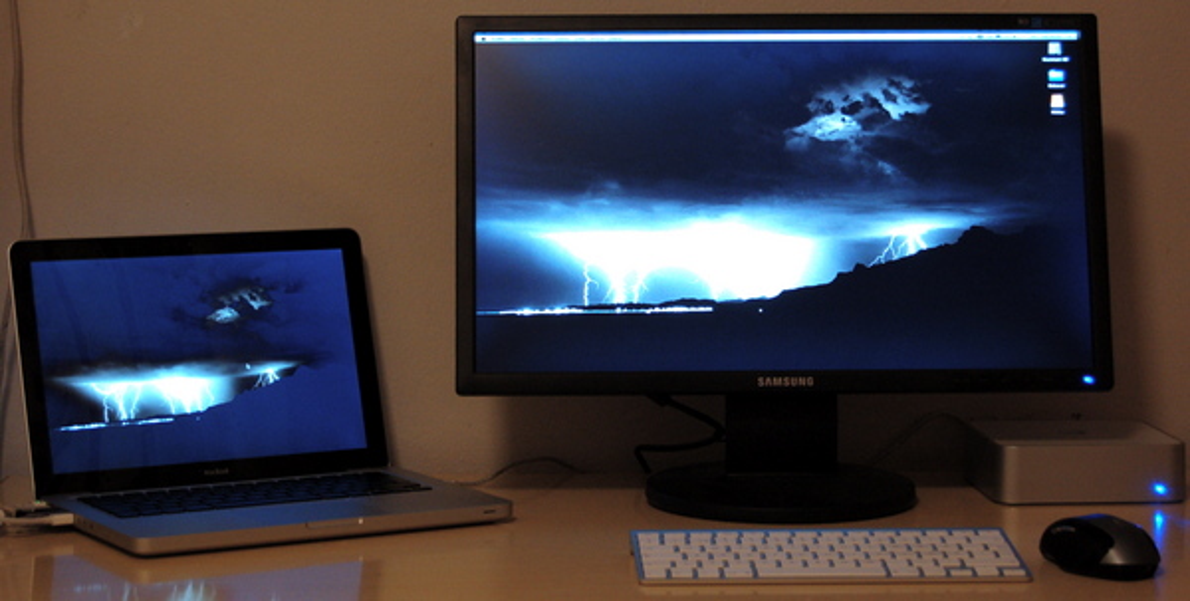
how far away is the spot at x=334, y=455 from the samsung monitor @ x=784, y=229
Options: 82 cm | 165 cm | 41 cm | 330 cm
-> 41 cm
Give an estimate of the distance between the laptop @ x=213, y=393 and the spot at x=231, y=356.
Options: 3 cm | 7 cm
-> 3 cm
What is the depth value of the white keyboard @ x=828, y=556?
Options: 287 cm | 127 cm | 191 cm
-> 127 cm
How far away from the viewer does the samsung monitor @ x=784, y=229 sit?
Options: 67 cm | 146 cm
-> 146 cm
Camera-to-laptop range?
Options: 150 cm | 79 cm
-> 150 cm
